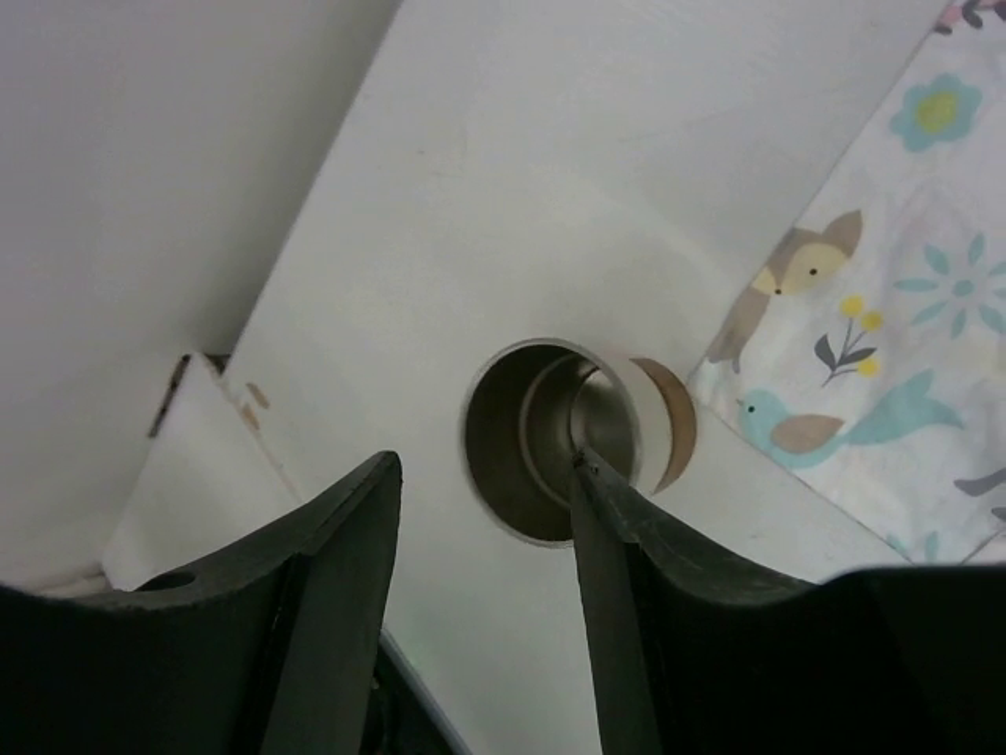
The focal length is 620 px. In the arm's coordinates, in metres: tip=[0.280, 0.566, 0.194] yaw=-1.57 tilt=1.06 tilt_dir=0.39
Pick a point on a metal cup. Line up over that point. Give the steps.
Metal cup: pixel (550, 397)
Where the gripper would land: (652, 445)
Offset right in the image ~ -0.045 m
Offset up in the image ~ 0.020 m
Image right, in the arm's axes = (cos(yaw), sin(yaw)) = (cos(-1.57), sin(-1.57)) = (0.001, -1.000)
Image up, in the arm's axes = (-sin(yaw), cos(yaw)) = (1.000, 0.001)
Move = offset right * image right + offset up * image up = -0.045 * (0.001, -1.000) + 0.020 * (1.000, 0.001) = (0.020, 0.045) m
Goal = tip + move = (0.280, 0.566) + (0.020, 0.045) = (0.300, 0.611) m
Length of the move = sqrt(0.020**2 + 0.045**2) = 0.049 m
Already lined up (within 0.02 m)? 0.049 >= 0.02, so no
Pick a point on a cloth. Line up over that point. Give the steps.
Cloth: pixel (854, 362)
Where the gripper would land: (652, 445)
Offset right in the image ~ 0.065 m
Offset up in the image ~ 0.031 m
Image right, in the arm's axes = (cos(yaw), sin(yaw)) = (cos(-1.57), sin(-1.57)) = (0.001, -1.000)
Image up, in the arm's axes = (-sin(yaw), cos(yaw)) = (1.000, 0.001)
Move = offset right * image right + offset up * image up = 0.065 * (0.001, -1.000) + 0.031 * (1.000, 0.001) = (0.031, -0.065) m
Goal = tip + move = (0.280, 0.566) + (0.031, -0.065) = (0.311, 0.501) m
Length of the move = sqrt(0.031**2 + (-0.065)**2) = 0.072 m
Already lined up (within 0.02 m)? 0.072 >= 0.02, so no
